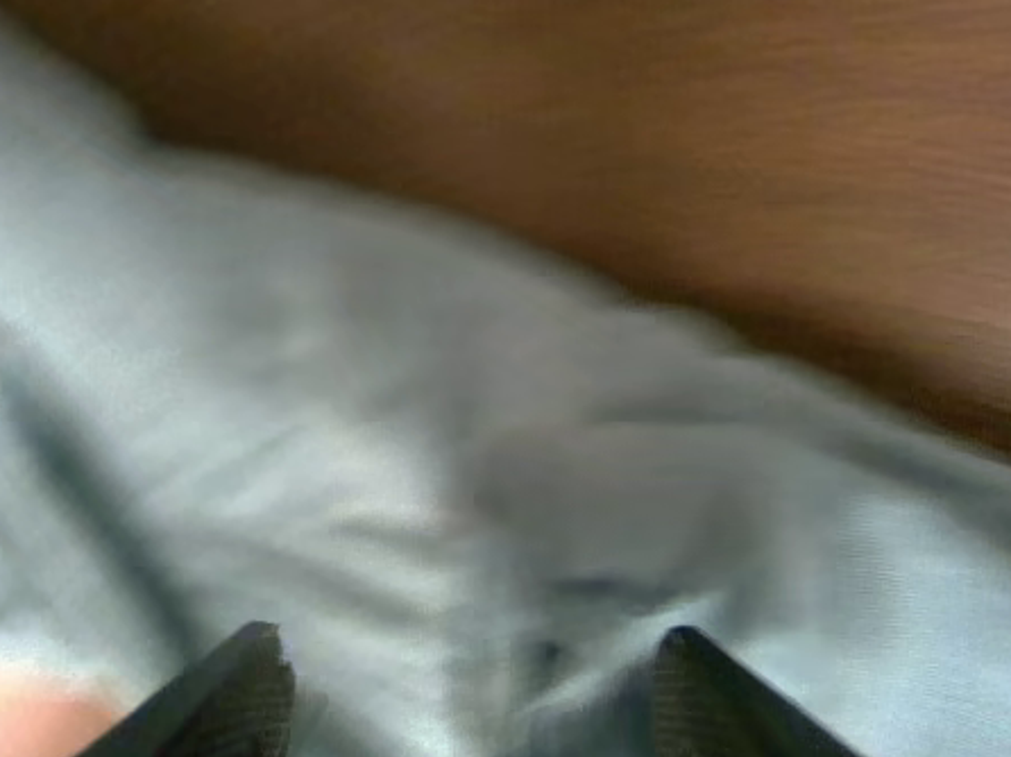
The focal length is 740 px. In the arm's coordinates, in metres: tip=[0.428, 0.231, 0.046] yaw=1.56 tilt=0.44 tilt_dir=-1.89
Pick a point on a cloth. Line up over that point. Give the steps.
Cloth: at (461, 463)
Going straight down, the gripper lands at: (576, 505)
Offset right in the picture ≈ -0.023 m
Offset up in the picture ≈ 0.005 m
Picture right, in the arm's axes = (cos(yaw), sin(yaw)) = (cos(1.56), sin(1.56)) = (0.011, 1.000)
Picture up, in the arm's axes = (-sin(yaw), cos(yaw)) = (-1.000, 0.011)
Move = offset right * picture right + offset up * picture up = -0.023 * (0.011, 1.000) + 0.005 * (-1.000, 0.011) = (-0.005, -0.023) m
New position = tip + move = (0.428, 0.231) + (-0.005, -0.023) = (0.423, 0.208) m
Distance to move = sqrt((-0.005)^2 + (-0.023)^2) = 0.024 m
Lined up before moving (within 0.02 m)? 0.024 >= 0.02, so no
